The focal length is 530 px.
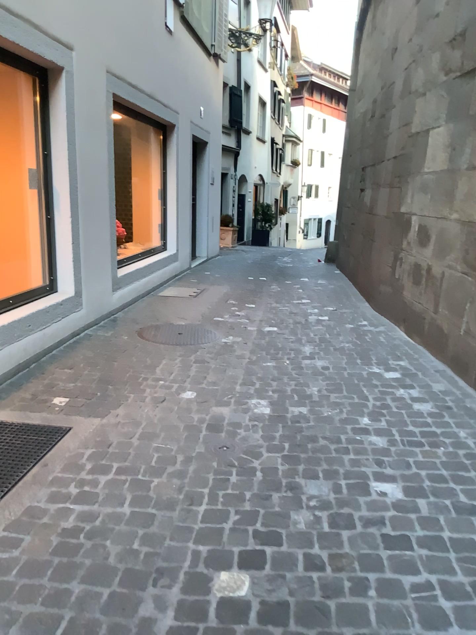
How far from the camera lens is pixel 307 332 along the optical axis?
15.1 ft

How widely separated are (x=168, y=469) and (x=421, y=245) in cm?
292

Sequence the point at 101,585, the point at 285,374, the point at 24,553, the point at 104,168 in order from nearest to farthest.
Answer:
1. the point at 101,585
2. the point at 24,553
3. the point at 285,374
4. the point at 104,168

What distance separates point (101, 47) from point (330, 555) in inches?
172

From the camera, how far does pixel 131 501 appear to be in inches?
82.6

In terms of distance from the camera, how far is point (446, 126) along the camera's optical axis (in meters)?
3.90

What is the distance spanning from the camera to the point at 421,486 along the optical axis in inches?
86.9

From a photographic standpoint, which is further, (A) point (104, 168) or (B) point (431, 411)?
(A) point (104, 168)

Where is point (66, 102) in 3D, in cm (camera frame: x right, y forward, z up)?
(-130, 402, 159)

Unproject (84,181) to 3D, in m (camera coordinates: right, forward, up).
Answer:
(-1.29, 4.46, 1.09)

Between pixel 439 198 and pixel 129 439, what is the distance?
2902 millimetres

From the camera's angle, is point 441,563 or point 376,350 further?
point 376,350

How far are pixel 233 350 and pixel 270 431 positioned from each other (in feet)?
4.78

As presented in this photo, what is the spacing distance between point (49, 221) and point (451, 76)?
3.23 metres

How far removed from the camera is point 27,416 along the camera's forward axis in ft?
9.36

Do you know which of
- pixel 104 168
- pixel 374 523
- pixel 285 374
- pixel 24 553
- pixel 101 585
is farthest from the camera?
pixel 104 168

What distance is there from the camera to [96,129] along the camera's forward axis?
15.0 feet

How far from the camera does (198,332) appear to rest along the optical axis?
4582mm

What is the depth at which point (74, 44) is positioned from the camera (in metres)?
4.07

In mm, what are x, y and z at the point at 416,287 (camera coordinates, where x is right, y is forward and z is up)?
(1493, 4383, 189)

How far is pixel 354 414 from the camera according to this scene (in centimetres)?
291

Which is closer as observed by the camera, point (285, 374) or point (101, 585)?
point (101, 585)

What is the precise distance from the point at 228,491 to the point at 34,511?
76 centimetres
